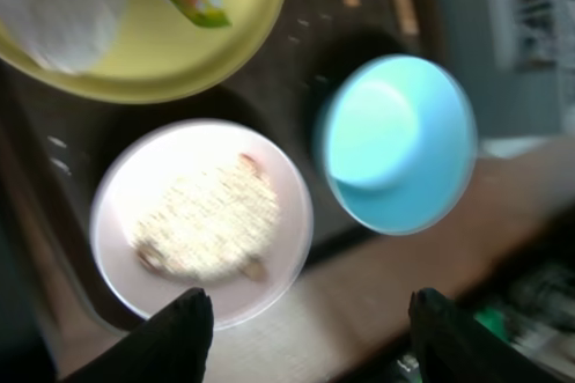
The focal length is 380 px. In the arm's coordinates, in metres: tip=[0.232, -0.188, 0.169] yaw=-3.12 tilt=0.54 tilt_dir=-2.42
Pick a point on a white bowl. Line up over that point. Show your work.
White bowl: pixel (203, 218)
Where the gripper would land: (202, 198)
Error right in the image: about 0.000 m
Error up in the image: about -0.013 m
Image right, in the arm's axes = (cos(yaw), sin(yaw)) = (cos(-3.12), sin(-3.12)) = (-1.000, -0.022)
Image up, in the arm's axes = (-sin(yaw), cos(yaw)) = (0.022, -1.000)
Move = error right * image right + error up * image up = 0.000 * (-1.000, -0.022) + (-0.013) * (0.022, -1.000) = (0.000, 0.013) m
Goal = tip + move = (0.232, -0.188) + (0.000, 0.013) = (0.232, -0.175) m
Distance to move = sqrt(0.000^2 + 0.013^2) = 0.013 m
Lined up before the move (within 0.02 m)? 0.013 < 0.02, so yes
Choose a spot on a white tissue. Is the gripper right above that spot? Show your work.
White tissue: pixel (46, 13)
Where the gripper would land: (202, 198)
Error right in the image: about -0.080 m
Error up in the image: about 0.106 m
Image right, in the arm's axes = (cos(yaw), sin(yaw)) = (cos(-3.12), sin(-3.12)) = (-1.000, -0.022)
Image up, in the arm's axes = (-sin(yaw), cos(yaw)) = (0.022, -1.000)
Move = error right * image right + error up * image up = -0.080 * (-1.000, -0.022) + 0.106 * (0.022, -1.000) = (0.082, -0.104) m
Goal = tip + move = (0.232, -0.188) + (0.082, -0.104) = (0.314, -0.292) m
Distance to move = sqrt(0.082^2 + (-0.104)^2) = 0.132 m
Lined up (within 0.02 m)? 0.132 >= 0.02, so no
